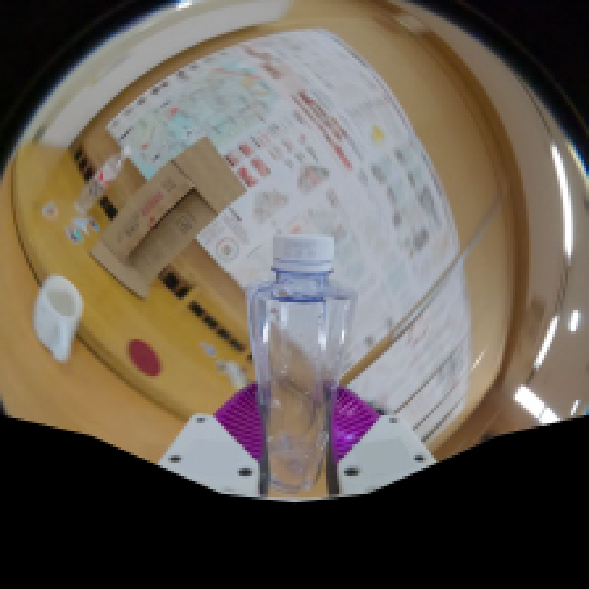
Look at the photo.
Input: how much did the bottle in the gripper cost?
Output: can't tell from the photo
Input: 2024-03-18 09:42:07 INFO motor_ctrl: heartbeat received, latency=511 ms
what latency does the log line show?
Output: the log line shows a latency of 511 ms.
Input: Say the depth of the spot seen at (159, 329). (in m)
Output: ~0.51 metres.
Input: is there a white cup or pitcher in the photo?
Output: yes, there's a white one over on the left.
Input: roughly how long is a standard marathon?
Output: about 42.2 km
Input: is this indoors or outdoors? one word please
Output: indoors
